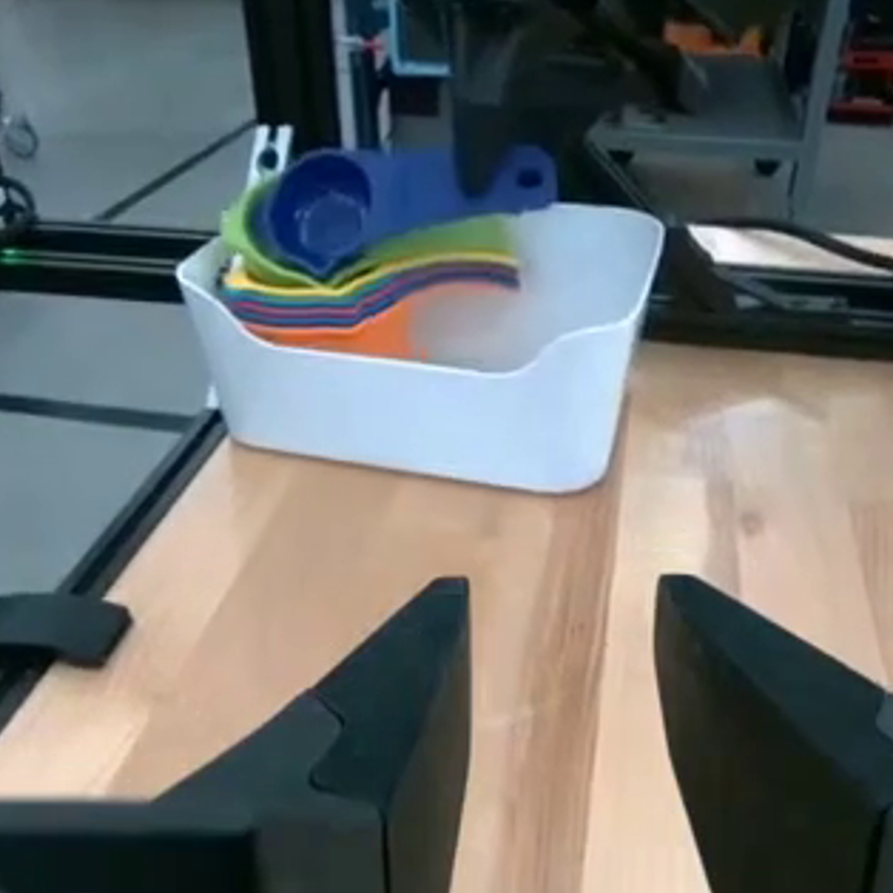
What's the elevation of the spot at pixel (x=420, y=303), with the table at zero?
1.8 inches
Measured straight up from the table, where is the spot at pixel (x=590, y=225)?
2.8 inches
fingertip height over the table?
5.9 inches
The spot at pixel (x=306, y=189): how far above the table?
3.8 inches
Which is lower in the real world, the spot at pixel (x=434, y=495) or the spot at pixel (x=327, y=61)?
the spot at pixel (x=434, y=495)
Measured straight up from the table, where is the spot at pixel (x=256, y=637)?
0.0 inches
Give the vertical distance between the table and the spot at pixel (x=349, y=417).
0.9 inches
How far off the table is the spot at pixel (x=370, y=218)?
3.4 inches
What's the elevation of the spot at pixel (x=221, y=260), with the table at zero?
2.7 inches
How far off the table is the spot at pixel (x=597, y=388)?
1.7 inches
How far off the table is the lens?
8.9 inches
